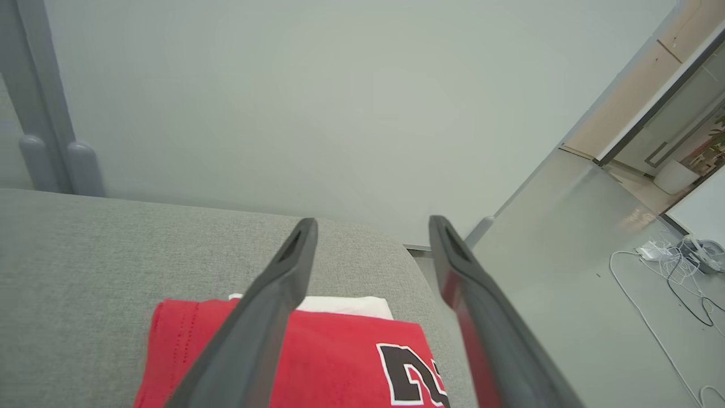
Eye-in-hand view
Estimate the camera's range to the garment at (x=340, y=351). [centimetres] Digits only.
19.8

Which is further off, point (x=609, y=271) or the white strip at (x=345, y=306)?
point (x=609, y=271)

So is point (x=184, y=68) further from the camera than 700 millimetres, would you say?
No

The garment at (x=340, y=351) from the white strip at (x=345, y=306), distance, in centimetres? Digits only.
5.6

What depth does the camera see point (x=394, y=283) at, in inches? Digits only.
13.2

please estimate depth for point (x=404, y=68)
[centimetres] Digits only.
49.4

